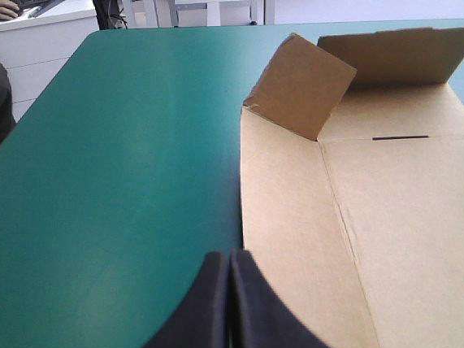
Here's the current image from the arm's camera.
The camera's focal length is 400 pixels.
Operator: How far does the TCP still need to travel forward to reach the level of the box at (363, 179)?
Options: 0.134 m | 0.193 m | 0.277 m
Robot: 0.277 m
Operator: Work out how far left or right the box is from the claw.
Options: 0.142 m right | 0.142 m left
Robot: 0.142 m right
